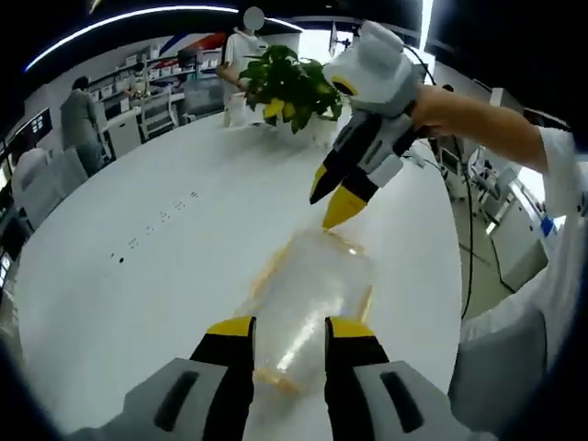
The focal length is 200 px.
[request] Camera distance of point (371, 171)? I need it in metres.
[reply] I'd say 0.159 metres.
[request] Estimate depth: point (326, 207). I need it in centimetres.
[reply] Estimated at 40.1 centimetres.
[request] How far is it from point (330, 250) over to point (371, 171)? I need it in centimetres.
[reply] roughly 18.6 centimetres
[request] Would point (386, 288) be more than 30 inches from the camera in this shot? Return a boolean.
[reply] False
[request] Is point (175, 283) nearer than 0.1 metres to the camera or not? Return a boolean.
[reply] False
